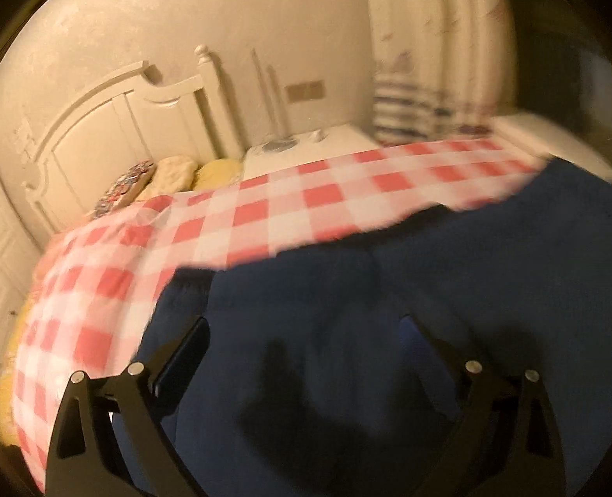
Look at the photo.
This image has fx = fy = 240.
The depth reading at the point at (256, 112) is 95.8 cm.
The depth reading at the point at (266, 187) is 41.5 cm.
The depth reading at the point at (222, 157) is 104.9 cm.
